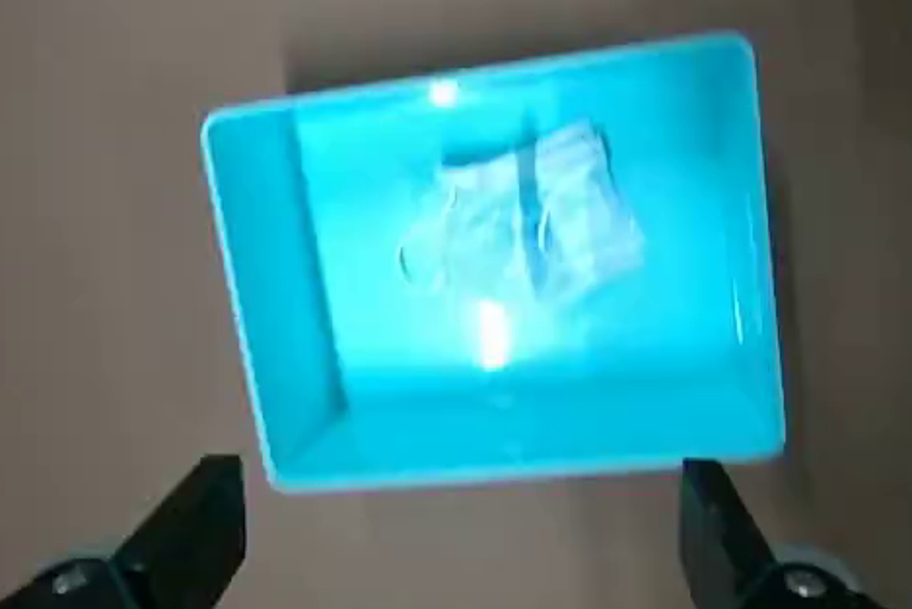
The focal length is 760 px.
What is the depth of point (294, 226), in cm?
52.6
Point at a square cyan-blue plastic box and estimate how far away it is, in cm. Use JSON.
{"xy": [271, 331], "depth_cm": 48.9}
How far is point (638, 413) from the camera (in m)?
0.475
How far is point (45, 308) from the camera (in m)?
0.579
